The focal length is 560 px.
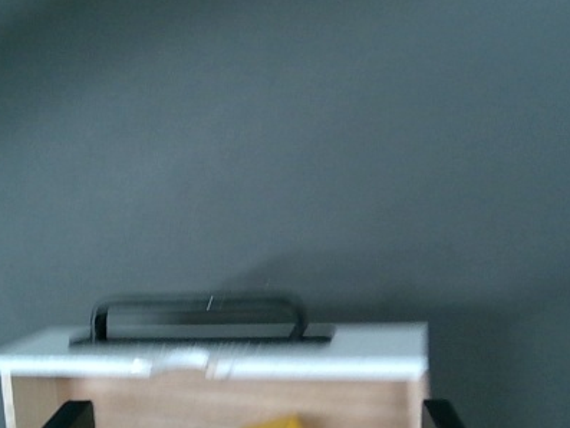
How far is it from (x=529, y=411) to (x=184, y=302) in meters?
0.331

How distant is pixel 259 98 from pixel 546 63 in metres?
0.245

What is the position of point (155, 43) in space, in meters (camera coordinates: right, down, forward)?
(-0.122, -0.160, 0.524)

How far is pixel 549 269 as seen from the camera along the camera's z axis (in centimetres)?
47.7

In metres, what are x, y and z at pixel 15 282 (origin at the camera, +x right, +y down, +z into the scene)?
(-0.290, 0.073, 0.591)

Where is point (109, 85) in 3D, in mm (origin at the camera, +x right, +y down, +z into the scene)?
(-170, -124, 539)

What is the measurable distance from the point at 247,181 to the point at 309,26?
149 mm

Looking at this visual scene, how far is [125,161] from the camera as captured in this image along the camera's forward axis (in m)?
0.546

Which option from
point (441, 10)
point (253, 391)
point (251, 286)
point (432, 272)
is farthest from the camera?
point (251, 286)

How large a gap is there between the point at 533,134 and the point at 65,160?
0.440 meters

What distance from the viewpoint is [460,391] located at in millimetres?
507

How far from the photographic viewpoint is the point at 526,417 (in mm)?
497

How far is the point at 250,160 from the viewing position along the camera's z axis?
0.519 m

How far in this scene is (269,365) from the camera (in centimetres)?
34.9

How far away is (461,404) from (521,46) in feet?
1.047

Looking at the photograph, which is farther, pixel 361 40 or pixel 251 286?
pixel 251 286

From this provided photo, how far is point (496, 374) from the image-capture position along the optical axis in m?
0.498

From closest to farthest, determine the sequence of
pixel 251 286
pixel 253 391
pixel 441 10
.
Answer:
pixel 253 391 → pixel 441 10 → pixel 251 286

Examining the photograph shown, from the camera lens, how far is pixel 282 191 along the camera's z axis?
0.517m

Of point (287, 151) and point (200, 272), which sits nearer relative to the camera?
point (287, 151)

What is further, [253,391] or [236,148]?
[236,148]

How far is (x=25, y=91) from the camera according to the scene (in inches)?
22.02

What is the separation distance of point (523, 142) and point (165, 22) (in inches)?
13.29
